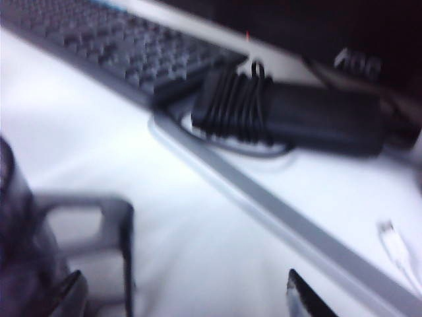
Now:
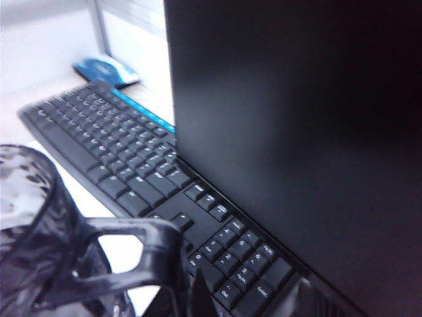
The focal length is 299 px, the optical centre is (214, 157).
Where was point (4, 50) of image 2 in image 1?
out of view
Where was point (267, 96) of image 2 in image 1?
out of view
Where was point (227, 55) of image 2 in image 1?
out of view
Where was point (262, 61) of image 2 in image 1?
out of view
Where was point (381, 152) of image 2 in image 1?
out of view
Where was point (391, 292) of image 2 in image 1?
out of view
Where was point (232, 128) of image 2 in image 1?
out of view
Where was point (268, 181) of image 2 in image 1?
out of view
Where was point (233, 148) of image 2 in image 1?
out of view
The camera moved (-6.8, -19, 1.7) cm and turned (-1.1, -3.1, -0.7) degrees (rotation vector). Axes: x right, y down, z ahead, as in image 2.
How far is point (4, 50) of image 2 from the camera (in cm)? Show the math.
Same point in image 1: out of view, so can't triangulate
Depth by eye ≈ 52.1 cm
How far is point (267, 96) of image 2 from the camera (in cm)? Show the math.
Same point in image 1: out of view, so can't triangulate
Depth by eye ≈ 15.6 cm
